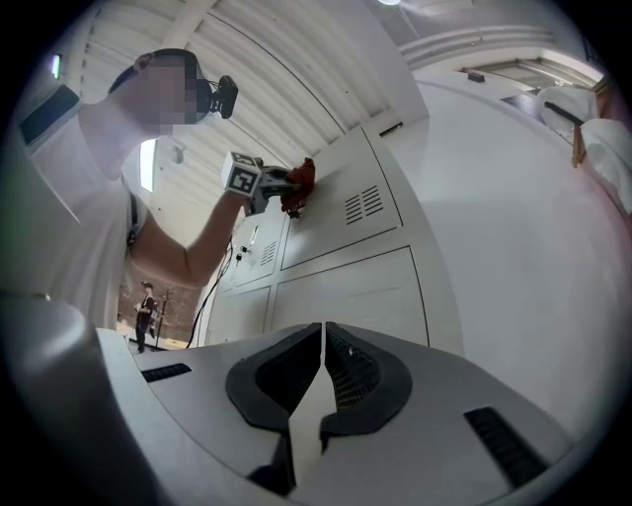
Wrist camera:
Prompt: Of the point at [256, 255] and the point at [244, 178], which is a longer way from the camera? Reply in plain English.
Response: Of the point at [256, 255] and the point at [244, 178], the one with the larger depth is the point at [256, 255].

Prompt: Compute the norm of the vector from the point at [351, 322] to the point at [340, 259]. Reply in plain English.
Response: The actual distance between the point at [351, 322] and the point at [340, 259] is close to 8.7 centimeters.

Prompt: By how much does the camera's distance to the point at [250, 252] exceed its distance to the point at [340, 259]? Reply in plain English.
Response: Subtracting the depth of the point at [340, 259] from that of the point at [250, 252] gives 28.6 centimeters.

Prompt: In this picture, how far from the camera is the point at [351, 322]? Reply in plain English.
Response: Along the camera's viewing axis, the point at [351, 322] is 15.9 centimeters out.

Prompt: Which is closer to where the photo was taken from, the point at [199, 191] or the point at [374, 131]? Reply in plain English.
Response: Measured from the camera, the closer of the point at [199, 191] and the point at [374, 131] is the point at [374, 131].

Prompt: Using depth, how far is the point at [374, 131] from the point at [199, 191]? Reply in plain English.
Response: Going straight from the point at [374, 131] to the point at [199, 191] covers 259.0 centimeters.

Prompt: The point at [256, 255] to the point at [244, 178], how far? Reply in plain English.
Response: Going straight from the point at [256, 255] to the point at [244, 178] covers 23.9 centimeters.

